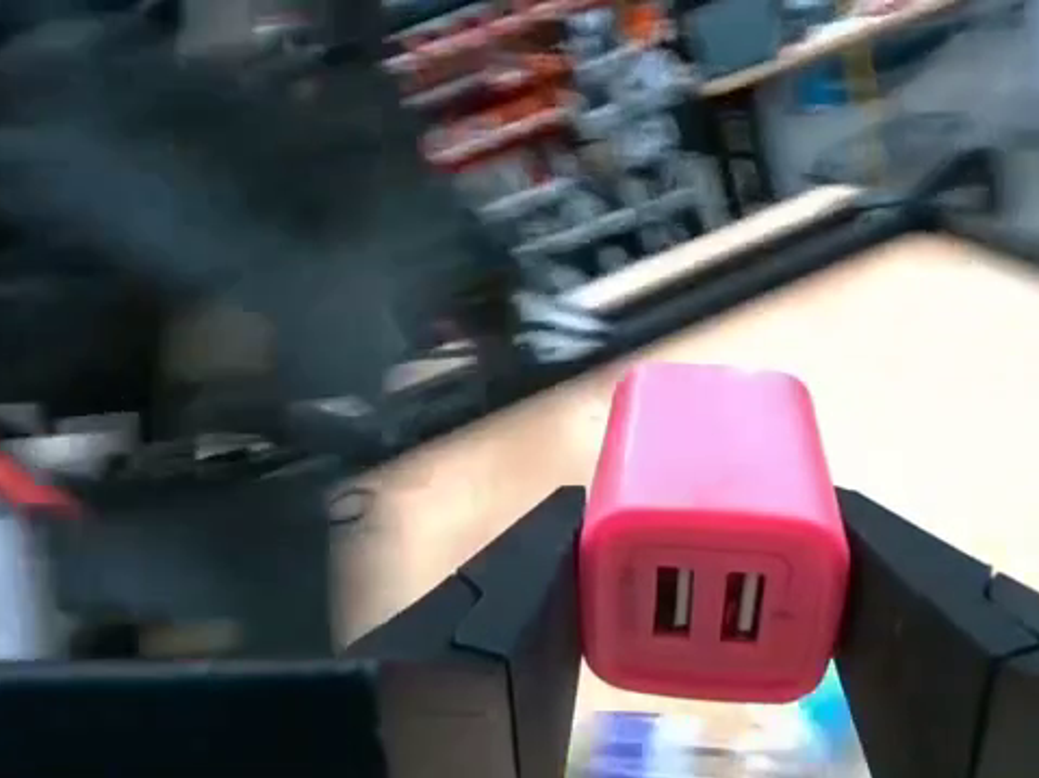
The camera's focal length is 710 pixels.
[request] Could you tell me the width of the red charger block at <714, 562>? Measure in cm. Answer in a sentence.
[reply] The physical width of the red charger block at <714, 562> comes out to 3.0 cm.
[request] Give me the range from the camera to the red charger block at <714, 562>. Measure in cm. Answer in a sentence.
[reply] The red charger block at <714, 562> is at a depth of 8.2 cm.
[request] how long the red charger block at <714, 562> in real life
Measure in cm. Answer in a sentence.
[reply] Measured along its longest side, the red charger block at <714, 562> is about 4.9 cm.
